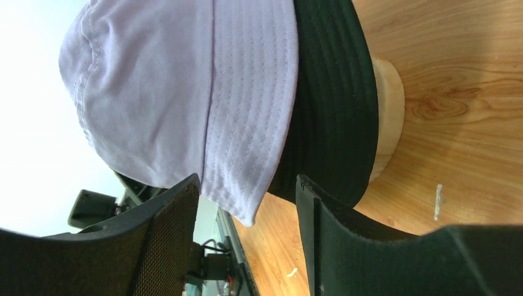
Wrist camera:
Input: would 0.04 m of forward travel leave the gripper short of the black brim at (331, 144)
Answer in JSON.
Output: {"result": false}
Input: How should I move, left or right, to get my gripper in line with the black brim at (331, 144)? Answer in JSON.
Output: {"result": "right"}
